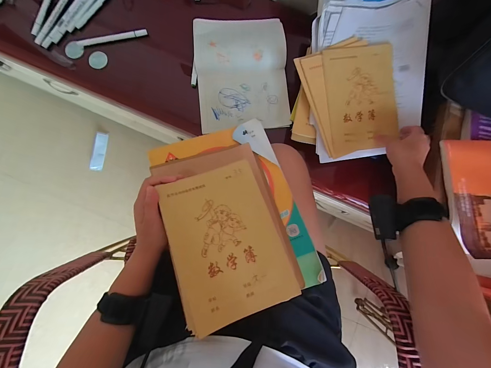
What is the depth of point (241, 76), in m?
0.518
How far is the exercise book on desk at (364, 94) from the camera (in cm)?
47.2
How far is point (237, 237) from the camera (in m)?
0.319
